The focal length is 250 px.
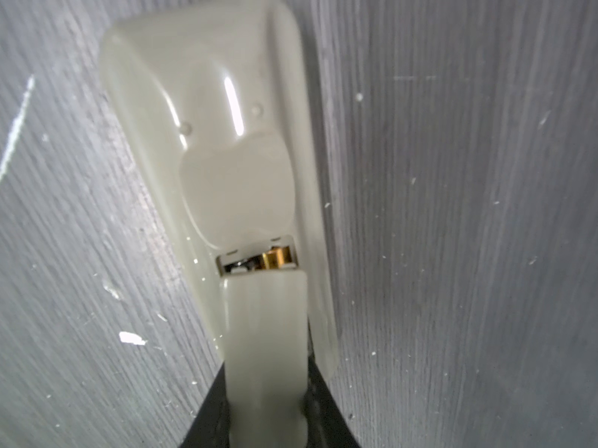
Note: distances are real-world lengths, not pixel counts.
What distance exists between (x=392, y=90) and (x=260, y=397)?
0.323 feet

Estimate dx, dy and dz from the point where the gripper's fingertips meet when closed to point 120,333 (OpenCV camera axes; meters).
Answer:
(-0.067, -0.006, 0.010)

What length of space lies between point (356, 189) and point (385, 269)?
0.129ft

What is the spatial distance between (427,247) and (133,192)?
120 millimetres

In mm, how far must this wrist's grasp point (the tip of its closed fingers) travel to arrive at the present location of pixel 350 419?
96

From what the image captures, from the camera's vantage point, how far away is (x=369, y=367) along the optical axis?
14.0cm

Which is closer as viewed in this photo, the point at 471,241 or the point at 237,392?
the point at 237,392

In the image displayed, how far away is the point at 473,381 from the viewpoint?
6.34 inches

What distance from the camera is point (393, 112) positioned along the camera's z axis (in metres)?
0.091

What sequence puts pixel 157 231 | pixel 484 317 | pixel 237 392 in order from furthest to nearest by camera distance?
1. pixel 484 317
2. pixel 157 231
3. pixel 237 392

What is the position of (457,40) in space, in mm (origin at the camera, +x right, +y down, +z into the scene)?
(49, -54, 87)

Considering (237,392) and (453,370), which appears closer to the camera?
(237,392)

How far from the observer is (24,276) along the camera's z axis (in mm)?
85

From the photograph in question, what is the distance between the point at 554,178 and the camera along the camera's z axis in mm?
115

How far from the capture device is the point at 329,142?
0.090 meters

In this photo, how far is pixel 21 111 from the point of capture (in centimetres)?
6.7

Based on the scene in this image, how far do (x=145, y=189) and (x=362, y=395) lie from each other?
0.152m

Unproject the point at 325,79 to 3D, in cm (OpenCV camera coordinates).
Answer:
(0.8, -4.3, 8.3)

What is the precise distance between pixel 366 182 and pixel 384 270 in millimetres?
40

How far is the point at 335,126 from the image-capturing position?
0.292 feet

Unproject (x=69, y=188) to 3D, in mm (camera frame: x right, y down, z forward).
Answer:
(-79, -12, 77)

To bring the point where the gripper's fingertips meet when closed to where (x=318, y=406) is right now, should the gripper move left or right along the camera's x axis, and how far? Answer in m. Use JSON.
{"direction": "right", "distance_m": 0.018}

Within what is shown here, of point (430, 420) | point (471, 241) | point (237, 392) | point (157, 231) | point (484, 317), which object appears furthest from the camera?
point (430, 420)

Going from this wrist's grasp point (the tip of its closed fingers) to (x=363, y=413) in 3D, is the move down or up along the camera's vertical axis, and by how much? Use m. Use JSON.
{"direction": "down", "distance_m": 0.056}

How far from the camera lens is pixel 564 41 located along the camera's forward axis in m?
0.094

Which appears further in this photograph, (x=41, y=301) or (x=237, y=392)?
(x=41, y=301)

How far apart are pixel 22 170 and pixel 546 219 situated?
20.4 centimetres
